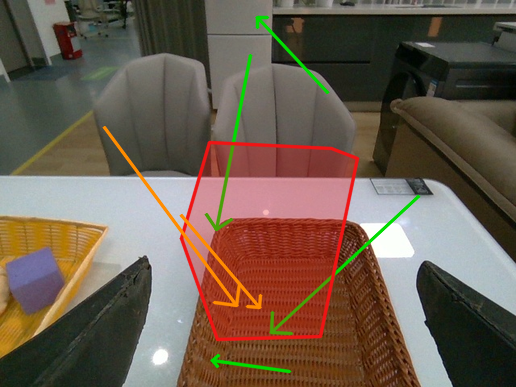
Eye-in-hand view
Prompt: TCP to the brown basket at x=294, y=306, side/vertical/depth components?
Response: right by 4.6cm; down by 31.0cm; forward by 25.6cm

